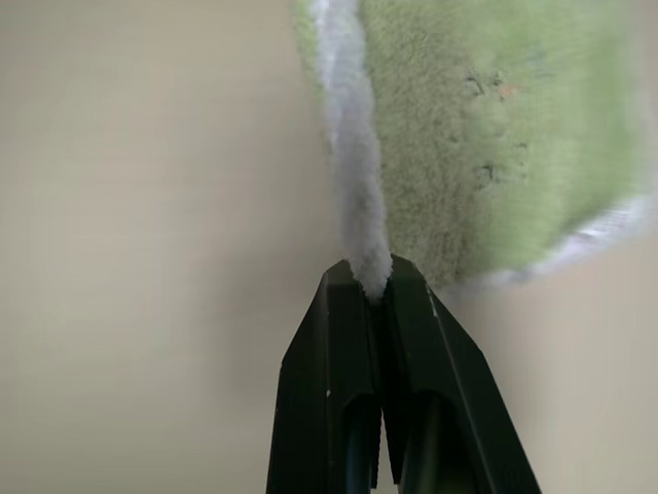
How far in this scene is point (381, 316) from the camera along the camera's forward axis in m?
0.07

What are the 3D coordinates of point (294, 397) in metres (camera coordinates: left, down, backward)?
(0.004, 0.022, -0.060)

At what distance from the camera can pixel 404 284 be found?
0.242 feet

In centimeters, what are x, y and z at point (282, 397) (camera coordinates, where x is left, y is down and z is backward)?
(0.6, 2.3, -6.1)

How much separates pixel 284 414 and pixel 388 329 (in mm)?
22

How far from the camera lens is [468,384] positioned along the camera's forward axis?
0.200 ft

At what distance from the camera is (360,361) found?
0.204 feet

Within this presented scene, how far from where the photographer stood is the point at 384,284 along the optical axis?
0.248 feet

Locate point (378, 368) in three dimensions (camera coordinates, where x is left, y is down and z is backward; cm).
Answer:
(-0.9, 1.9, -6.4)

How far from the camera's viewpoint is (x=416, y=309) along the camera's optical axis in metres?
0.07

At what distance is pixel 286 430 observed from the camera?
5.7 centimetres

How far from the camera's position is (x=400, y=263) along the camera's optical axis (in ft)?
0.26

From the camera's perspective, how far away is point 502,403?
2.37 inches
